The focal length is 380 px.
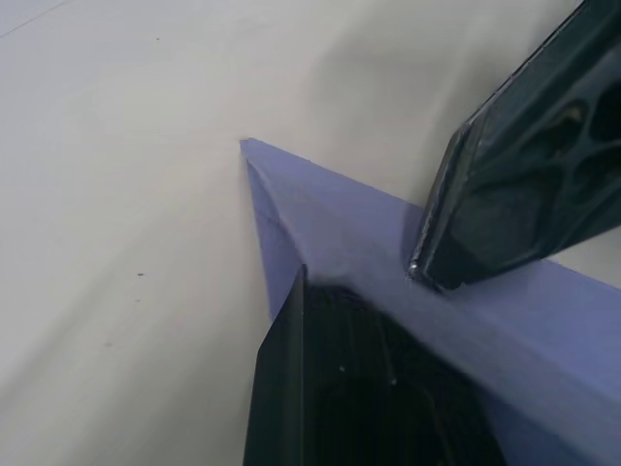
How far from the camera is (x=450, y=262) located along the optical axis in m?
0.066

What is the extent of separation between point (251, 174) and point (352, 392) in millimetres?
71

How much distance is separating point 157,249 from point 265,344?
1.81 inches

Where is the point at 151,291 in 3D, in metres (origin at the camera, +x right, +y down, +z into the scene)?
(-0.039, 0.015, 0.094)

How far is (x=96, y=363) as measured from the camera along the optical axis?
3.34 inches

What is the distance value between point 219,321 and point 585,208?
7.4 cm

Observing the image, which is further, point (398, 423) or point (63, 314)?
point (63, 314)

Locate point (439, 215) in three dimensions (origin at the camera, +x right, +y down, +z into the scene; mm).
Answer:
(22, -3, 66)

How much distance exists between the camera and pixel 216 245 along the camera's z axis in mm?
97

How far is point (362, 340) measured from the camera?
62 mm

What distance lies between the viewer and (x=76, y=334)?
0.292ft

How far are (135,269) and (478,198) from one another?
0.082 m

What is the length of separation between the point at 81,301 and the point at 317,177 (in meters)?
0.067

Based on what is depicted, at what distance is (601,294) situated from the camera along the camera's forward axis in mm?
77

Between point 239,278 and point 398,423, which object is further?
point 239,278

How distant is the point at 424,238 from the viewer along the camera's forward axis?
70 millimetres

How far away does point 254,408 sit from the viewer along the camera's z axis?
0.061 meters

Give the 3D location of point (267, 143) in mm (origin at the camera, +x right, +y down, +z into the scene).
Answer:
(-14, -28, 121)

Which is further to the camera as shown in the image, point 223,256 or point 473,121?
point 223,256

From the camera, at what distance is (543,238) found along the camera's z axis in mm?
61

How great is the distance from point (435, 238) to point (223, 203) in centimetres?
6.0
